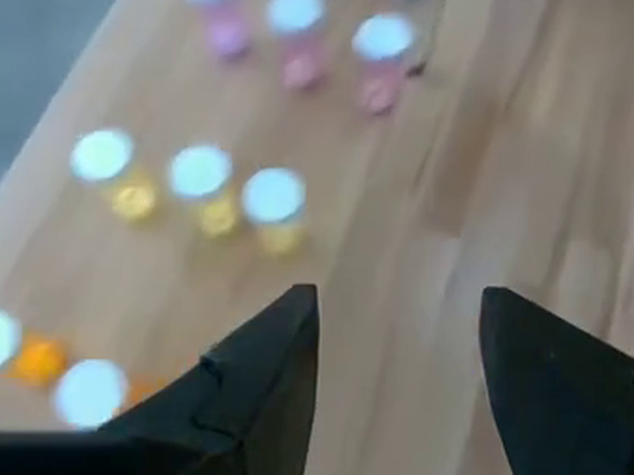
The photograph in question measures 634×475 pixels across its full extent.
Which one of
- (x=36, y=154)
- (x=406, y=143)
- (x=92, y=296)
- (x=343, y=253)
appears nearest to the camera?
(x=92, y=296)

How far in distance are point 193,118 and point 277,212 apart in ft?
0.38

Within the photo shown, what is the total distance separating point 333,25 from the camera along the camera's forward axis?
0.38 m

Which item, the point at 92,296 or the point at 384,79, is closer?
the point at 92,296

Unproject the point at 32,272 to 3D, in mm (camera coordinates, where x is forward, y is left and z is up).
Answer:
(331, 150, -18)

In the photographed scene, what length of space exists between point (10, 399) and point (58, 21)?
4.902 ft

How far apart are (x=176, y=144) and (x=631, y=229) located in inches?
14.57

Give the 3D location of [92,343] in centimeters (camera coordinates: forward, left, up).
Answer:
(31.9, 11.4, -5.4)

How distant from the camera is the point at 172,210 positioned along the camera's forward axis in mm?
341

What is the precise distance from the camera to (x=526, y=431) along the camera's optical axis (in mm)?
86

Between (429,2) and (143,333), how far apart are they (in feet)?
0.88

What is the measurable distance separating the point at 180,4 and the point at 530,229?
1.038 feet

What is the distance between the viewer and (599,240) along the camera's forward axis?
0.48 metres

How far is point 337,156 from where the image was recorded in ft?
1.15

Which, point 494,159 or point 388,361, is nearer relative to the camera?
point 388,361

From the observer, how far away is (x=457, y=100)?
53.3 cm

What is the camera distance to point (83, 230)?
338 mm

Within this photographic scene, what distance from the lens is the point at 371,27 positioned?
0.31m

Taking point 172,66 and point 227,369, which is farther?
point 172,66

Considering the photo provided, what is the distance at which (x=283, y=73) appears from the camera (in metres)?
0.37

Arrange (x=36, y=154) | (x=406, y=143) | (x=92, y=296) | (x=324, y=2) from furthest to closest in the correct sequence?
(x=406, y=143) → (x=324, y=2) → (x=36, y=154) → (x=92, y=296)

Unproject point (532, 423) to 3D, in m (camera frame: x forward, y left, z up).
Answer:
(0.084, -0.030, -0.026)
